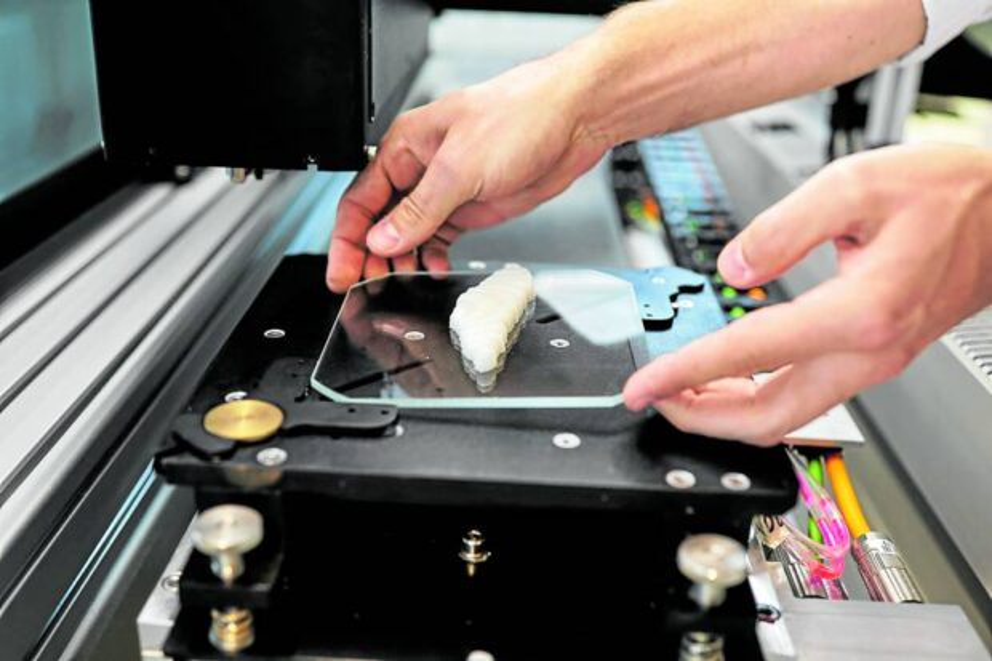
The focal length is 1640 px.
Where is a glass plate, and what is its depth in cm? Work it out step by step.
Location: (432, 367)
Edges: (324, 351), (644, 338)
Apparent size = √((644 − 324)² + (351 − 338)²) = 320 px
Real size ≈ 14.3 cm
Depth = focal length × real size / apparent size = 1640 × 14.3 / 320 = 73.3 cm
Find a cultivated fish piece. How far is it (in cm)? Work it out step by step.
Location: (492, 322)
Edges: (469, 375), (516, 264)
Apparent size = √((516 − 469)² + (375 − 264)²) = 121 px
Real size ≈ 5.3 cm
Depth = focal length × real size / apparent size = 1640 × 5.3 / 121 = 71.8 cm
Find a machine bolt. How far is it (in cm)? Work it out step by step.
Location: (228, 538)
Edges: (220, 578), (234, 504)
Apparent size = √((234 − 220)² + (578 − 504)²) = 75 px
Real size ≈ 2.8 cm
Depth = focal length × real size / apparent size = 1640 × 2.8 / 75 = 61.2 cm
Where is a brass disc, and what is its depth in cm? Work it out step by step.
Location: (244, 420)
Edges: (204, 421), (284, 418)
Apparent size = √((284 − 204)² + (421 − 418)²) = 80 px
Real size ≈ 3.2 cm
Depth = focal length × real size / apparent size = 1640 × 3.2 / 80 = 65.6 cm
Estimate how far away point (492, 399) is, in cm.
67.8
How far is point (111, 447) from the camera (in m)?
0.761
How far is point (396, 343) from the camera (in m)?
0.732
